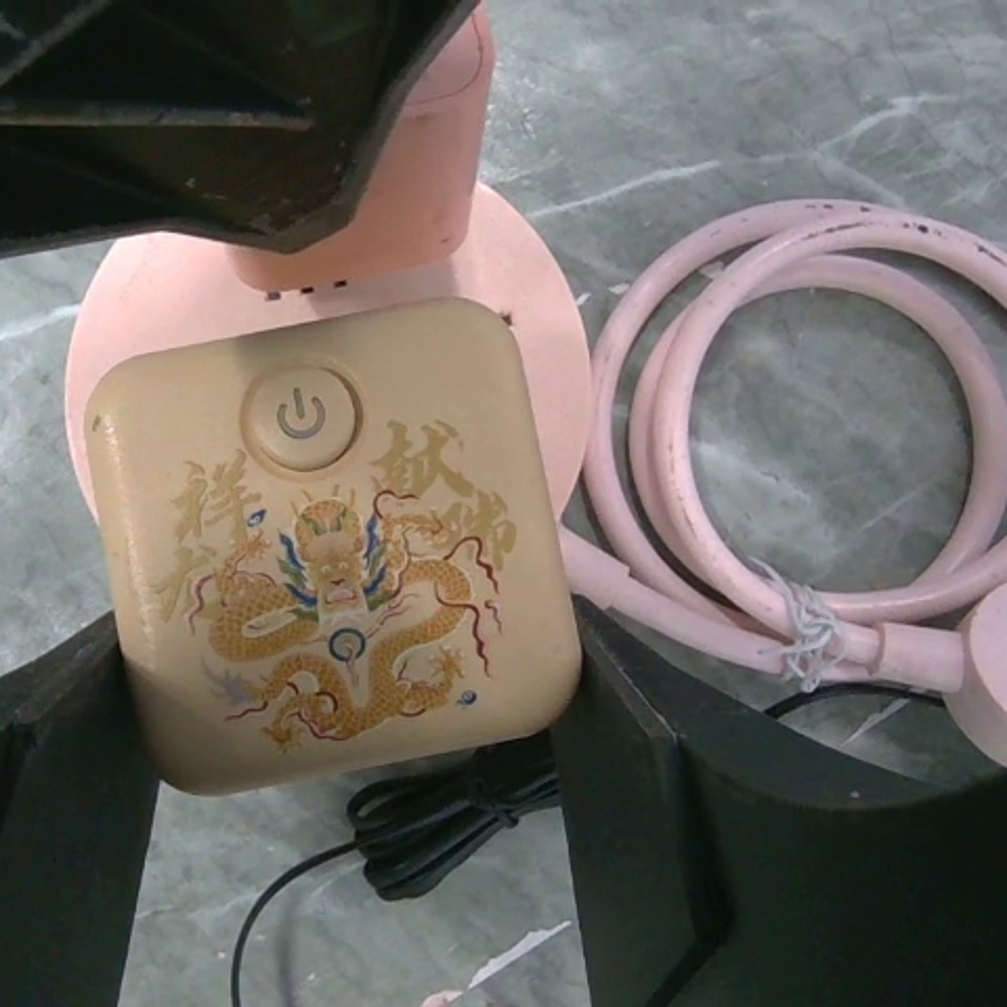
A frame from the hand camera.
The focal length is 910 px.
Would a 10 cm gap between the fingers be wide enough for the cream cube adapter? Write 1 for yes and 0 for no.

1

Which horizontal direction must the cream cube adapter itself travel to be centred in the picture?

right

